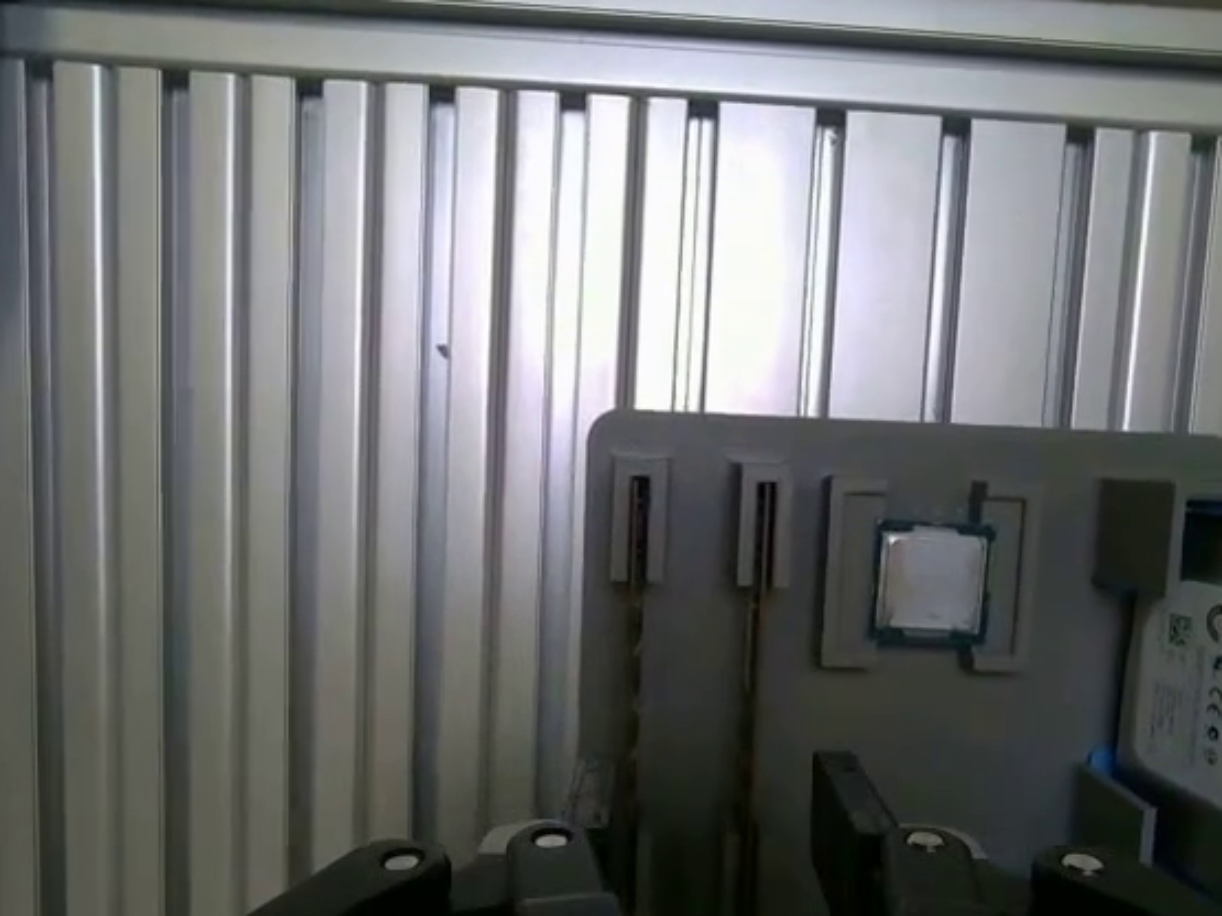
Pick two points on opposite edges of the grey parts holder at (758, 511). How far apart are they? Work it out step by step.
Real span: about 17.0 cm
Opposite edges: (583, 701), (1115, 724)
Span in pixels = sqrt((1115 - 583)^2 + (724 - 701)^2) = 532 px
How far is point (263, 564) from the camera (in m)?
0.273
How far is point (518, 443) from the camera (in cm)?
27.2
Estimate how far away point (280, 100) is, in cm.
26.0
